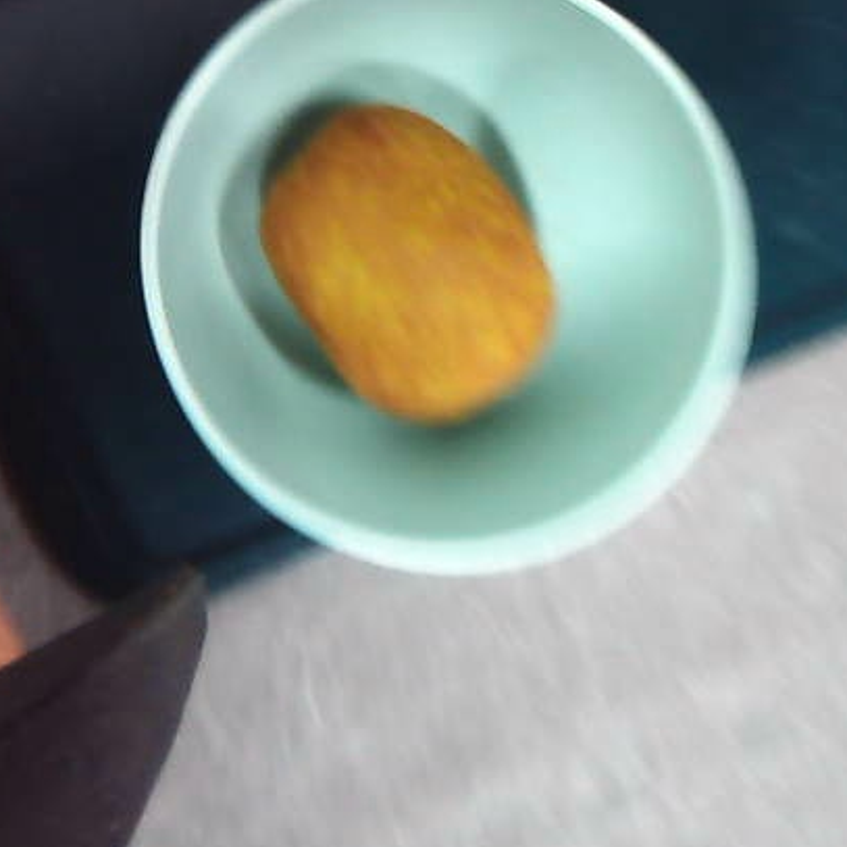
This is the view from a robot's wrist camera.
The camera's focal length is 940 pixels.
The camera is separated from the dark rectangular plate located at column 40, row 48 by 22.8 centimetres.
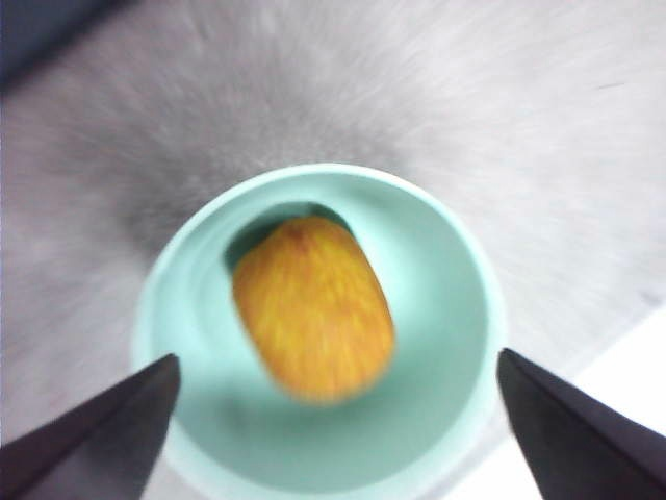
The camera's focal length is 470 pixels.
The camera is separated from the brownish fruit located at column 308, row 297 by 16.6 centimetres.
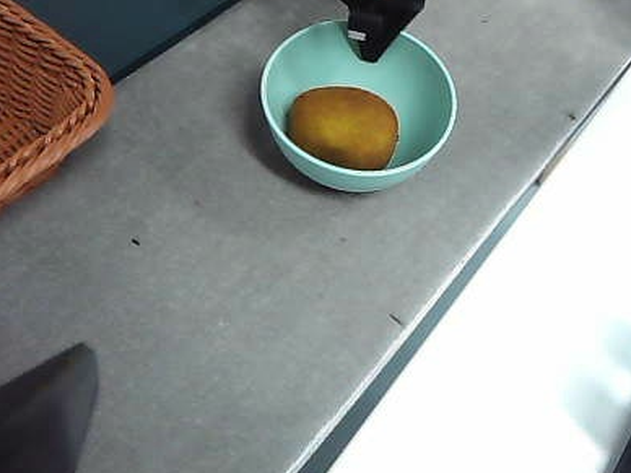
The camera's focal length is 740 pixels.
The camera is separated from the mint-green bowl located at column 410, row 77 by 50.3 centimetres.
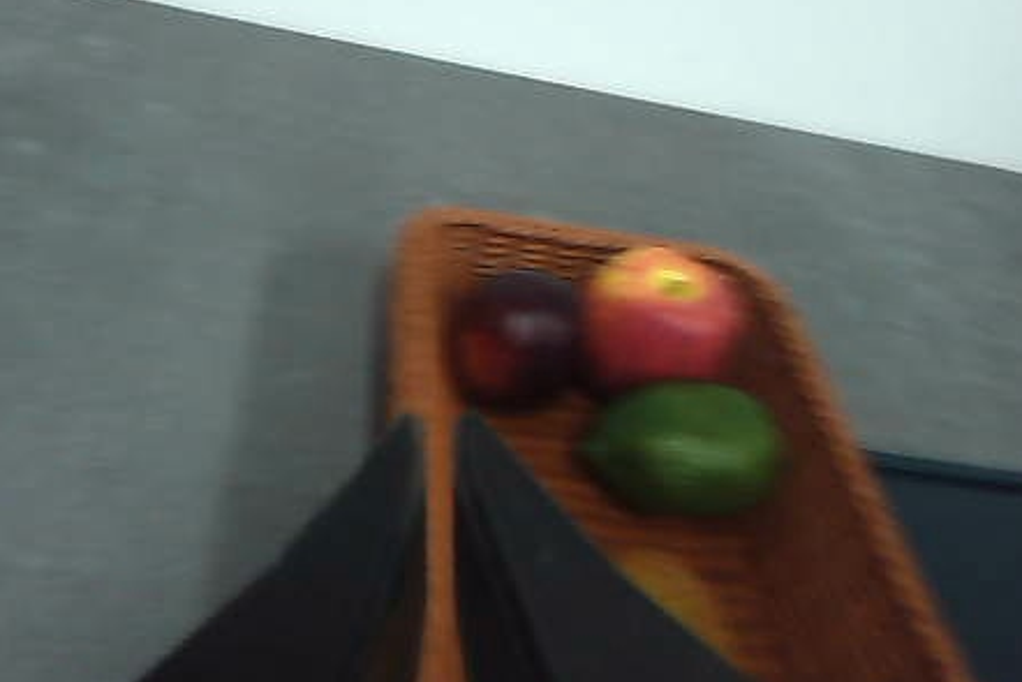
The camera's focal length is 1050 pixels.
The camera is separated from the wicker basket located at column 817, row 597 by 40.5 centimetres.
